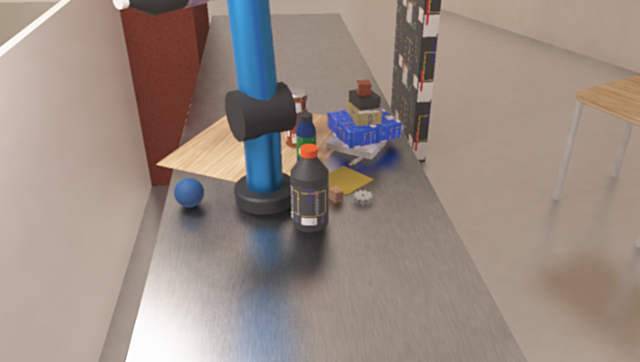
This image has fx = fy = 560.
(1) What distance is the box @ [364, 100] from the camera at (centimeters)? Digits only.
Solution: 128
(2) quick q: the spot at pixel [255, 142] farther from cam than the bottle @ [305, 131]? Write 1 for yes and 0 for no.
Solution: 0
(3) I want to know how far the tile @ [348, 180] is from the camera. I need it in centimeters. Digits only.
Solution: 119
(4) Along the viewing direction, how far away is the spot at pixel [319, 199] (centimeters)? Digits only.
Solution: 100
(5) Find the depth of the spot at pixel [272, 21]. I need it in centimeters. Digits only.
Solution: 233
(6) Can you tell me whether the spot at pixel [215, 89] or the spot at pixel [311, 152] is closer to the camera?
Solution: spot at pixel [311, 152]
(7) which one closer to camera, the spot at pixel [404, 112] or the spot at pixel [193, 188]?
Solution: spot at pixel [193, 188]
